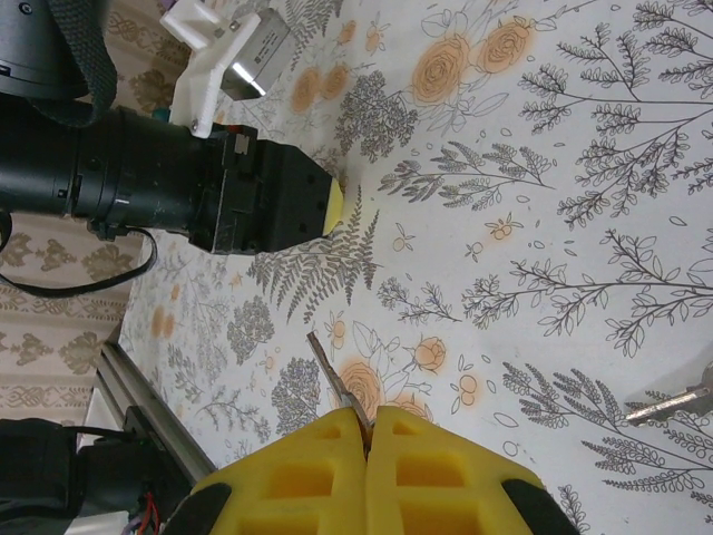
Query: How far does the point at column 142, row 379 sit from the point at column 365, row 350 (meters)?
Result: 0.396m.
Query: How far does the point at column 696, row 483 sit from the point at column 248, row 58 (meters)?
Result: 0.253m.
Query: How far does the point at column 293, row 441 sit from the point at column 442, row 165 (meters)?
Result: 0.191m.
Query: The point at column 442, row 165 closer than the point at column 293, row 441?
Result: No.
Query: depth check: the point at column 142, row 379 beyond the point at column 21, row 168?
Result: Yes.
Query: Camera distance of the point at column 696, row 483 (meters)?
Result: 0.135m.
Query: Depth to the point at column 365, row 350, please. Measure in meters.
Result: 0.254m.
